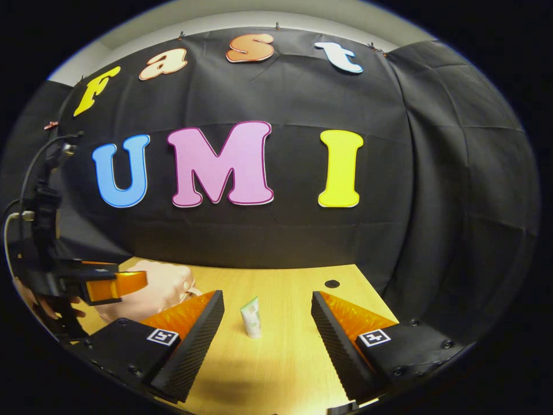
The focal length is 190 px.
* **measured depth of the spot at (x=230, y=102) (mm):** 526
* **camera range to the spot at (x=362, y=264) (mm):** 715
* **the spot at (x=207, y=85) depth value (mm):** 498
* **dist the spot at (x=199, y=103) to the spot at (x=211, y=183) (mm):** 335
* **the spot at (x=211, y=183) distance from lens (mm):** 570
